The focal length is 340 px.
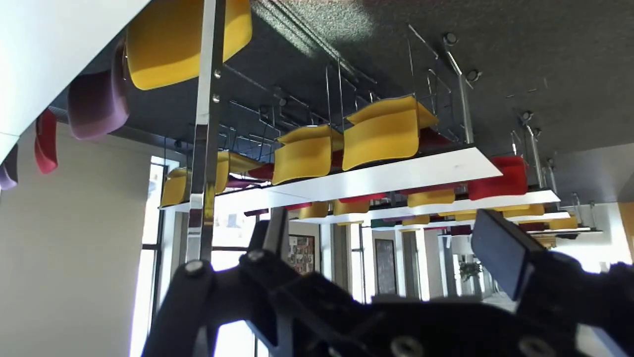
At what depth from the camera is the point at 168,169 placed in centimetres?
394.4

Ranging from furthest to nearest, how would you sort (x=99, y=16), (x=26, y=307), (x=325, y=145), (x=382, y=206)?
(x=382, y=206) > (x=26, y=307) > (x=325, y=145) > (x=99, y=16)

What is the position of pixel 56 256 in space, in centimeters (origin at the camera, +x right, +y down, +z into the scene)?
(-217.0, 66.4, 288.5)

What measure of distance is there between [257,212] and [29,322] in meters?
2.105

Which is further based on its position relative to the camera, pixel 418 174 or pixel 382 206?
pixel 382 206

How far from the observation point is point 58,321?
9.331 feet

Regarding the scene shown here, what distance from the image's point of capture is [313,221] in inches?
190.58

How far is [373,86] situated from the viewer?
2484 mm

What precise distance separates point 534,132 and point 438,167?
2.119 meters

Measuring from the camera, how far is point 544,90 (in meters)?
2.601

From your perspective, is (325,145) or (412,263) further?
(412,263)

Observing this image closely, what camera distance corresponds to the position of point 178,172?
3.184 meters

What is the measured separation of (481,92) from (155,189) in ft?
11.110

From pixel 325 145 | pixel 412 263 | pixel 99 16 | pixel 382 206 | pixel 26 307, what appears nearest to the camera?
pixel 99 16

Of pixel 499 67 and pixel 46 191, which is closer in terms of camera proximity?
pixel 499 67

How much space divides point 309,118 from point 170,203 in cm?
152.4

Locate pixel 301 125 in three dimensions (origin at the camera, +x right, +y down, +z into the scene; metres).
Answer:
(-0.097, -0.487, 3.126)

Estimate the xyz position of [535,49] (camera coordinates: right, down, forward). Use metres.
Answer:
(1.388, -0.796, 2.105)

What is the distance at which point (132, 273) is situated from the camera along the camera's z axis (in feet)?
10.931

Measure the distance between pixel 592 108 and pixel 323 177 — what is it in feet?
8.299

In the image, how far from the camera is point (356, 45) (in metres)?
2.019

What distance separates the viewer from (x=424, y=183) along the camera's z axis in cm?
242.9

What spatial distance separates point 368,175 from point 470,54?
3.265 feet
